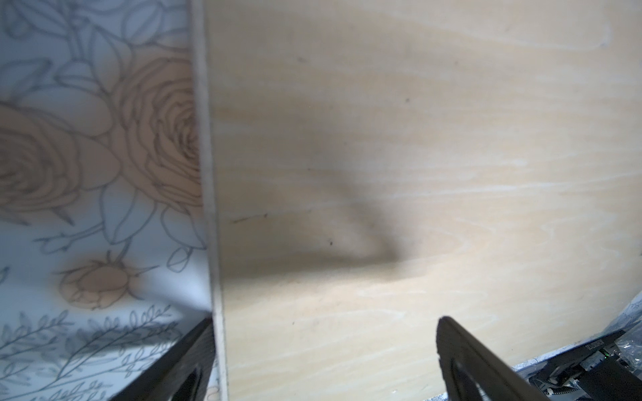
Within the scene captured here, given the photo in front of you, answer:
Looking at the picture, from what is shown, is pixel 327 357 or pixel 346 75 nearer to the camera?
pixel 346 75

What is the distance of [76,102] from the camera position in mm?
52

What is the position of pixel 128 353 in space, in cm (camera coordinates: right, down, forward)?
(-7.7, 5.7, 8.8)

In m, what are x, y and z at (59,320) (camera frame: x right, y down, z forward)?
(-0.087, 0.037, 0.074)

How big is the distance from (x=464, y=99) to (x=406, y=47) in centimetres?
2.7

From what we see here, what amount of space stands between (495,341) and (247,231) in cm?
20.8

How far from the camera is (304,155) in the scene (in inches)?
2.82

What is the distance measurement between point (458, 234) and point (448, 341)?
4.4 centimetres

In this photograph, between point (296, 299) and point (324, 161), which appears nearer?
point (324, 161)

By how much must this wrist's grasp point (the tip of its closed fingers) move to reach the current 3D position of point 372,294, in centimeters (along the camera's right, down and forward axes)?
(2.3, -0.7, 1.4)

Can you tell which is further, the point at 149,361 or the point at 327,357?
the point at 327,357

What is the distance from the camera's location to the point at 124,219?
2.62 inches

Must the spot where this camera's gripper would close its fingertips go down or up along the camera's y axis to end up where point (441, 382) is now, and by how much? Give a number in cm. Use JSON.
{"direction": "down", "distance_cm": 9.3}

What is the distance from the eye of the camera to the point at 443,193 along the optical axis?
0.092 m

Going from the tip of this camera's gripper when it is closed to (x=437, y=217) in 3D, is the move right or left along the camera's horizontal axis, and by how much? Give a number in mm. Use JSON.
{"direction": "right", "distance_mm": 49}

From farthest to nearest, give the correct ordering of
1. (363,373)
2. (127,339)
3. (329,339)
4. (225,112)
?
(363,373)
(329,339)
(127,339)
(225,112)

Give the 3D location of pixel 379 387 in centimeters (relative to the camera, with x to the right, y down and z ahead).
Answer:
(3.8, 12.2, 15.5)

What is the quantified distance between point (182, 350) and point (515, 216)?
15.4 cm

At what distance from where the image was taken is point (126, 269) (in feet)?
0.241

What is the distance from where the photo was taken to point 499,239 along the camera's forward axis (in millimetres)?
117

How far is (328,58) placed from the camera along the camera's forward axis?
6.1 centimetres

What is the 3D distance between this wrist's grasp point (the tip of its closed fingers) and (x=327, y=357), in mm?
37

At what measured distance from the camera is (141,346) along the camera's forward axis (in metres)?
0.089

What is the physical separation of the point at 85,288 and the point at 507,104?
6.04 inches

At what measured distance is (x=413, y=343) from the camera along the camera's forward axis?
0.461 ft

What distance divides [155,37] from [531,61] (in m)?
0.111

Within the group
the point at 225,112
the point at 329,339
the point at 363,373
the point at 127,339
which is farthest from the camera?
the point at 363,373
